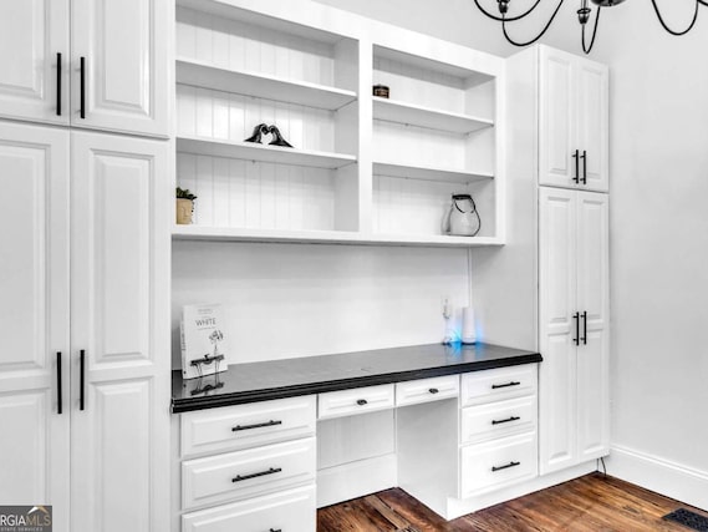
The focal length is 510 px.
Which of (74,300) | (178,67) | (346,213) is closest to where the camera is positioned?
(74,300)

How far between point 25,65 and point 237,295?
1266mm

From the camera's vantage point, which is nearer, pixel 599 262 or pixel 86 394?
pixel 86 394

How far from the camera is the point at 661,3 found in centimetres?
285

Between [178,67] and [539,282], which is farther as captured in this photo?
[539,282]

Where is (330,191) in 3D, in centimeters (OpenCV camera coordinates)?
(-13, -41, 278)

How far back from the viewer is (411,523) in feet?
8.42

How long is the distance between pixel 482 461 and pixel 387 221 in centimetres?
141

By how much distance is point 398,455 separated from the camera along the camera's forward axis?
9.79 feet

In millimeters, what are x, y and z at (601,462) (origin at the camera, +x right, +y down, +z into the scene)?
(1553, 1232, 3118)

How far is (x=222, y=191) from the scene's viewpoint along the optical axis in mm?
2496

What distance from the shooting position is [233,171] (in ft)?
8.27

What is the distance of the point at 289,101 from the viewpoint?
2634 millimetres

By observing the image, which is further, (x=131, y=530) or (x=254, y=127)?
(x=254, y=127)

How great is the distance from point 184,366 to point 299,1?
1.75m

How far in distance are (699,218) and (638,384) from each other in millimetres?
1017

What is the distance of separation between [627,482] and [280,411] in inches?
88.1

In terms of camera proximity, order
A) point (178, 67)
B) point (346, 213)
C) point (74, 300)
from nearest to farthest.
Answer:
1. point (74, 300)
2. point (178, 67)
3. point (346, 213)

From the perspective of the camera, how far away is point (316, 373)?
2.32 metres

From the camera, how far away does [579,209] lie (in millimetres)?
2962

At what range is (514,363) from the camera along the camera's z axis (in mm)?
2709

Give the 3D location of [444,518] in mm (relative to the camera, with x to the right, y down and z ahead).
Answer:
(472, 1310, 2607)

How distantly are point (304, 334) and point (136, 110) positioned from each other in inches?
53.4
